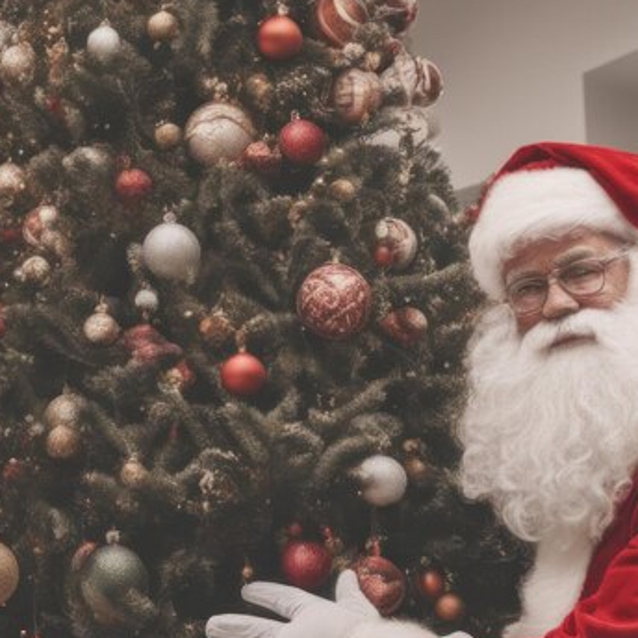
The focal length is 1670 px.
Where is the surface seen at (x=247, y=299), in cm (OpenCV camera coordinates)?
(-10, -3, 234)

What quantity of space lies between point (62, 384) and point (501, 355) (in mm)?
640

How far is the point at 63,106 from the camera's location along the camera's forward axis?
97.0 inches

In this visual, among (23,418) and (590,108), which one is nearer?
(23,418)

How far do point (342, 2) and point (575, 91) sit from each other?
73.1 inches

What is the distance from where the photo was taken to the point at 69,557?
2.31m

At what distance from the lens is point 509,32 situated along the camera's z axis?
4.49m

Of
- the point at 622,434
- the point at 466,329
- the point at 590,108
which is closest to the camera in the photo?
the point at 622,434

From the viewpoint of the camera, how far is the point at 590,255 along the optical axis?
7.54ft

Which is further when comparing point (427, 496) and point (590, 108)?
point (590, 108)

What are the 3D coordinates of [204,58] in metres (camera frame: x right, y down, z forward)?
(-0.17, -0.38, 2.43)

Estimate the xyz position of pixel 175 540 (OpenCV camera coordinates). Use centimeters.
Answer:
(-20, 31, 229)

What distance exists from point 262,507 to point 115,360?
297mm

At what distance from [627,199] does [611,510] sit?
0.45 metres

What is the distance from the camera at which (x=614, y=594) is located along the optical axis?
1.92 m

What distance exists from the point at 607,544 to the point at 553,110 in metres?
2.31

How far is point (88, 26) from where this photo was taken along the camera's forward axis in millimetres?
2475

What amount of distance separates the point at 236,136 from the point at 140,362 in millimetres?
360

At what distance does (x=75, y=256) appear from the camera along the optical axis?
2415mm

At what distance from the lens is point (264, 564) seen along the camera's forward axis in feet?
7.61

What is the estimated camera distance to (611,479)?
7.05 feet

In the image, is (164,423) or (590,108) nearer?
(164,423)

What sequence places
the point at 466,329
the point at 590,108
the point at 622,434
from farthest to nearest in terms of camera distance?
the point at 590,108 → the point at 466,329 → the point at 622,434
